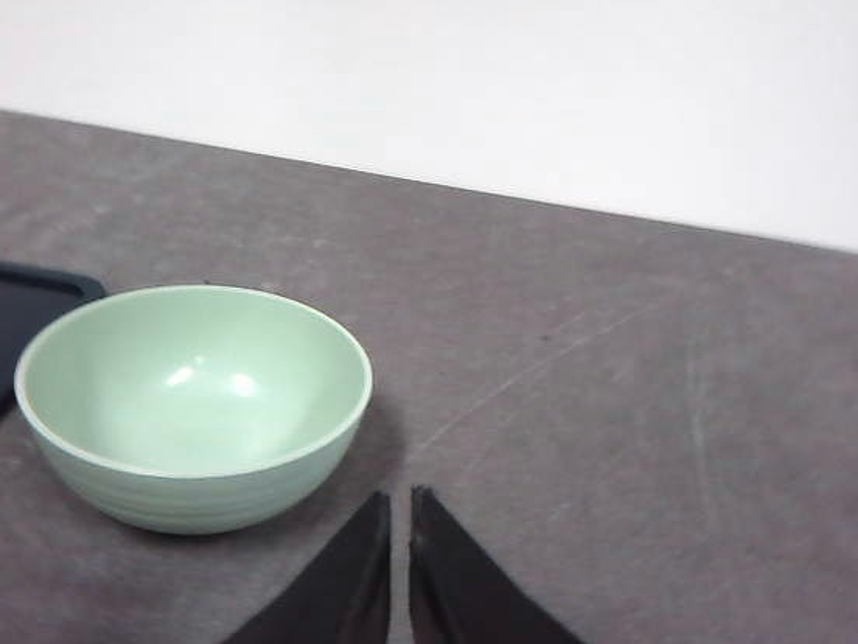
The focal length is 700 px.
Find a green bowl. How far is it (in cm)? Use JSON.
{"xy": [193, 403], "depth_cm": 34.9}
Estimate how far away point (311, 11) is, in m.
0.652
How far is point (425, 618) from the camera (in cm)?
9.9
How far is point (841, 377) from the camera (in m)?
0.479
